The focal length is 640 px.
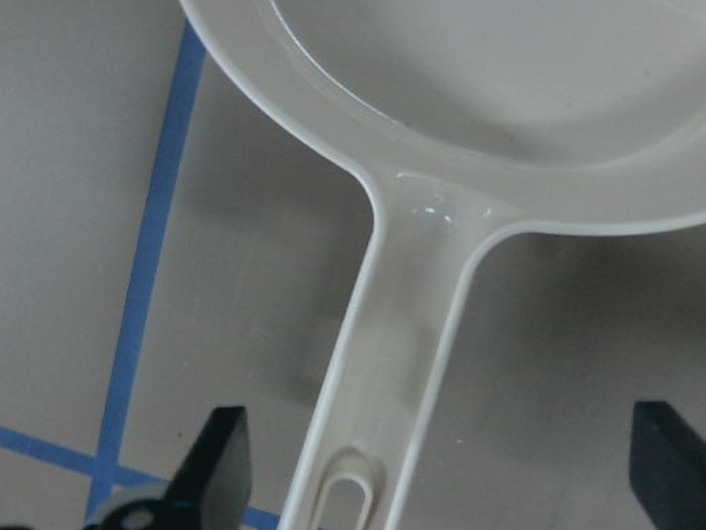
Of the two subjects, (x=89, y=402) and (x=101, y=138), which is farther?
(x=89, y=402)

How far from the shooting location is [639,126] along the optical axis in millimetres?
217

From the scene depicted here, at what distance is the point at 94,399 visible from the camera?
0.894 feet

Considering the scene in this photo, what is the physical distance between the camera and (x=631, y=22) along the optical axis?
21.0cm

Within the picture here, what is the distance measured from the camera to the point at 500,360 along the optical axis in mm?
248

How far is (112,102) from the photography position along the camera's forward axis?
0.792 ft

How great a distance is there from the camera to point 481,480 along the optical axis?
0.858ft

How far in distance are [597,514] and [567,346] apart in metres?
0.075

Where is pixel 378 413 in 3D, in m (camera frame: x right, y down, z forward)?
(0.008, 0.045, 0.192)

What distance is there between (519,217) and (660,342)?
0.316ft

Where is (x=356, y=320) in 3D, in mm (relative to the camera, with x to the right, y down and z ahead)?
(1, 16, 189)

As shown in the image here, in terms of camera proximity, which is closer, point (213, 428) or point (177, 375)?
point (213, 428)

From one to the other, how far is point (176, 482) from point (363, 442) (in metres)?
0.088

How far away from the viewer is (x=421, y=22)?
8.58 inches

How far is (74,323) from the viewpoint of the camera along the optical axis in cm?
26.5

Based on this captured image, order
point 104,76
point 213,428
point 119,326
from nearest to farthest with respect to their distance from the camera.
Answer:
point 213,428 < point 104,76 < point 119,326

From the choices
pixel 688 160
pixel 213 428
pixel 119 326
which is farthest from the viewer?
pixel 119 326

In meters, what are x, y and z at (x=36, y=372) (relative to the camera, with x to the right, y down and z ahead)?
(-0.131, 0.045, 0.273)

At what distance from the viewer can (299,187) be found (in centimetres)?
24.0

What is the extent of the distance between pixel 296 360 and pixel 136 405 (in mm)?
71

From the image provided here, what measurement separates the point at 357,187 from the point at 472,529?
152 mm

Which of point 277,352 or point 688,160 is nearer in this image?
point 688,160

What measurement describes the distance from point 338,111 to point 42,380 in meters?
0.169
